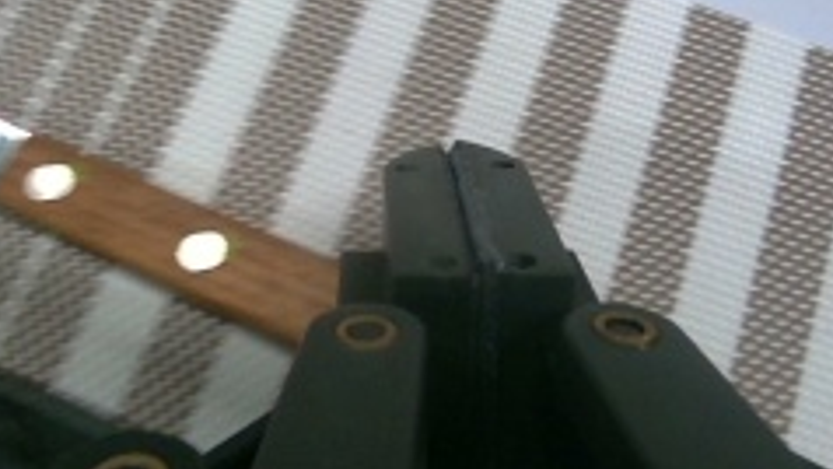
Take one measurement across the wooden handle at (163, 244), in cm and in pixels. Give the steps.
Actual span ≈ 1.3 cm
Endpoints: (150, 277), (183, 200)
Span in pixels = sqrt((183 - 150)^2 + (277 - 200)^2) = 84 px
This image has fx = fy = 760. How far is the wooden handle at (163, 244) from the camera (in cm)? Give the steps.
Depth = focal length * actual span / span in pixels = 760 * 1.3 / 84 = 11.8 cm
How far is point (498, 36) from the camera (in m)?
0.137
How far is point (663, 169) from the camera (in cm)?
13.1
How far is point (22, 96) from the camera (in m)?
0.133
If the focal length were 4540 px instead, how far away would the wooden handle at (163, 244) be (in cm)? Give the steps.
Depth = focal length * actual span / span in pixels = 4540 * 1.3 / 84 = 70.3 cm
